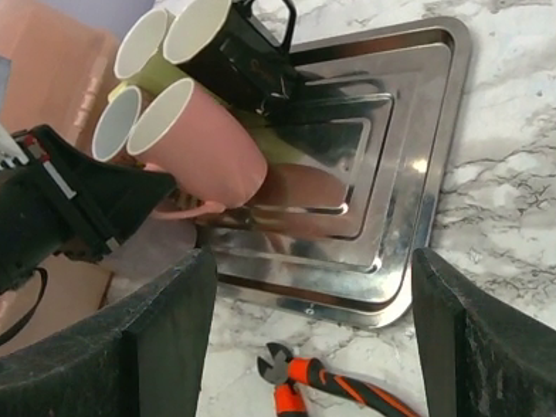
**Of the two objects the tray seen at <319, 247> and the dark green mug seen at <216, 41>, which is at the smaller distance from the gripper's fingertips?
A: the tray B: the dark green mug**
A

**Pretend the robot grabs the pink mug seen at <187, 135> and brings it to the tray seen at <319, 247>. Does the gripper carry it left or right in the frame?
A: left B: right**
B

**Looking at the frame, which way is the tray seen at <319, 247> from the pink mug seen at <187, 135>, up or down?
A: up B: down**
B

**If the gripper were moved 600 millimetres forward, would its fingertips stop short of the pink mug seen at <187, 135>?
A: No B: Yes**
A

